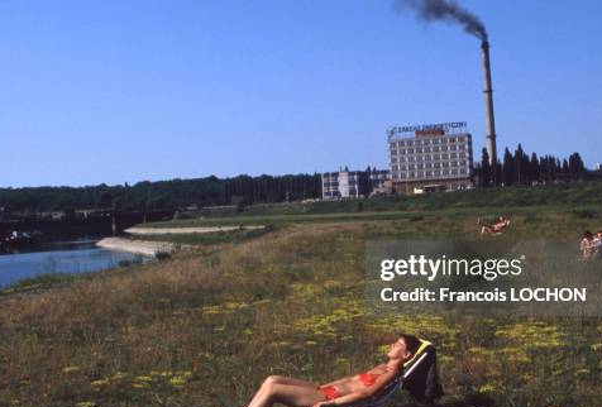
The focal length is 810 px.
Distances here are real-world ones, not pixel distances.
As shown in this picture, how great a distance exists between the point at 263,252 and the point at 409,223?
70.6ft

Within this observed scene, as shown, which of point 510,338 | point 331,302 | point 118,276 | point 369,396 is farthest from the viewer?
point 118,276

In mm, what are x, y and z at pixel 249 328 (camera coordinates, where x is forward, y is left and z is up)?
(14155, 896, -2179)

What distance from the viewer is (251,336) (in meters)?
13.1

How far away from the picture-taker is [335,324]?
14.0 meters

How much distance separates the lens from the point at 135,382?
408 inches

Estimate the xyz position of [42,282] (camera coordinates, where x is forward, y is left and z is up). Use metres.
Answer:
(32.30, 10.35, -3.16)

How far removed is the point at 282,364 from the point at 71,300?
10075 millimetres

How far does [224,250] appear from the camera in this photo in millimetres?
41394

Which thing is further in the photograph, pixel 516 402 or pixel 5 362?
pixel 5 362

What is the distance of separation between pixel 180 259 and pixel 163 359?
27.2 metres

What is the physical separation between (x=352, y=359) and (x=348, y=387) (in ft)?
10.4

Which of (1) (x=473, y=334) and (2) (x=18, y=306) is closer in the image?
(1) (x=473, y=334)

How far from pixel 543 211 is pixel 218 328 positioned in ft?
174

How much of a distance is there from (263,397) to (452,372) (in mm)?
3276

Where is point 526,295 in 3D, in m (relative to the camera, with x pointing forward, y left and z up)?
(15.30, -4.26, -1.73)

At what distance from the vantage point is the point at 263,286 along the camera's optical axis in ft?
67.8

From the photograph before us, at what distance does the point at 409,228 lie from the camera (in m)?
44.6

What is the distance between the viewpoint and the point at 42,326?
51.2 ft

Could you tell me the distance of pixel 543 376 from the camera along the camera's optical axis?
9.27 metres

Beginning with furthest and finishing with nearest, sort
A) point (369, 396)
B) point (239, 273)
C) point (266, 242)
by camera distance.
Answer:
point (266, 242) → point (239, 273) → point (369, 396)

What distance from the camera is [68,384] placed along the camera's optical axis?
10292mm

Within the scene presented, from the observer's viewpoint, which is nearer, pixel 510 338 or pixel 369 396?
pixel 369 396
